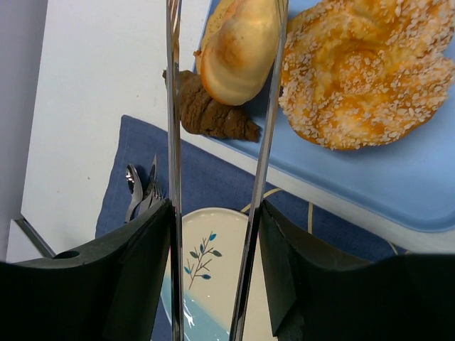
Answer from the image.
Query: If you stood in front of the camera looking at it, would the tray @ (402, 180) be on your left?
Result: yes
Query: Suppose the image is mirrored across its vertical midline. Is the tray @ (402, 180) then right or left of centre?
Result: left
